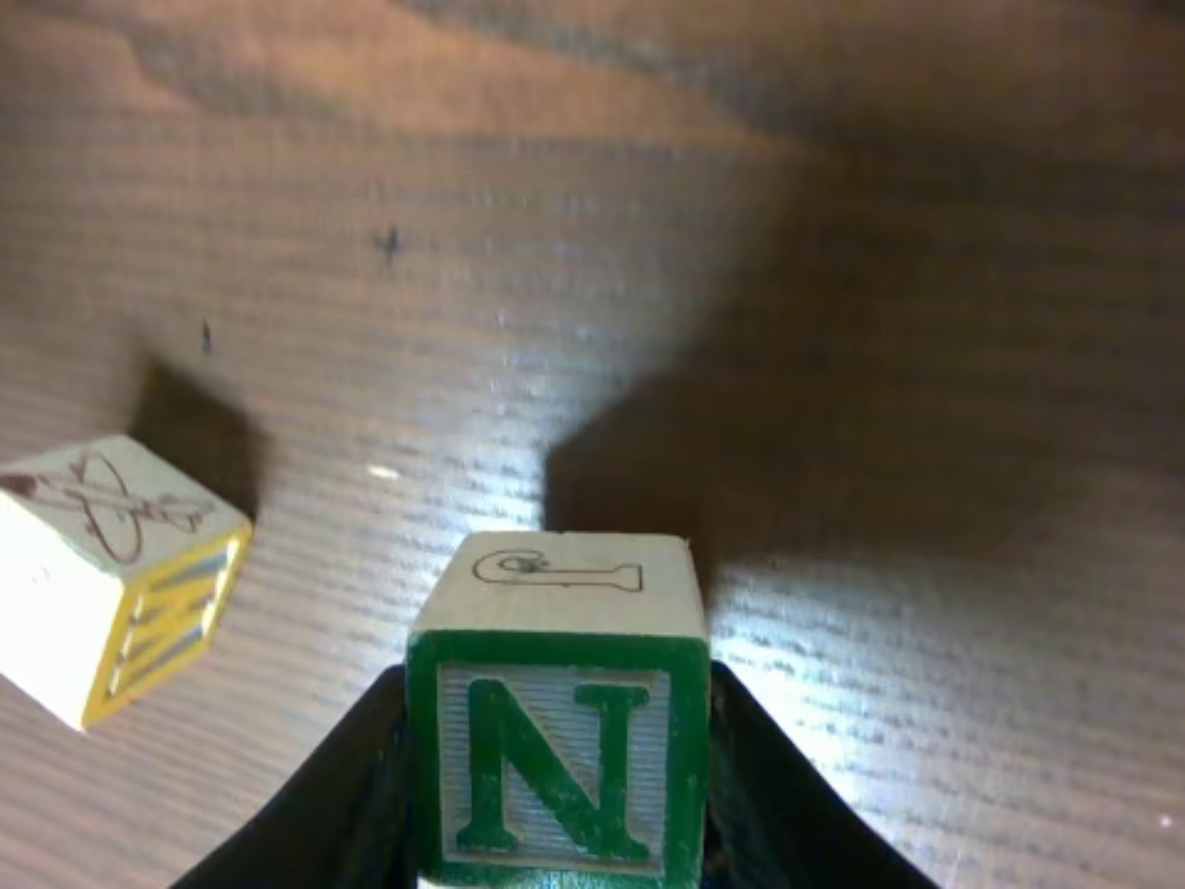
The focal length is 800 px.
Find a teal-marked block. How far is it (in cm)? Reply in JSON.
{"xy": [559, 650], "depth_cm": 7.6}
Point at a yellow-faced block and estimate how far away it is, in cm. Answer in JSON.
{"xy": [97, 546], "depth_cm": 11.4}
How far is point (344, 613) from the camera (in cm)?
13.6
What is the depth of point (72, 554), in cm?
11.2
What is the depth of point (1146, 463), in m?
0.096
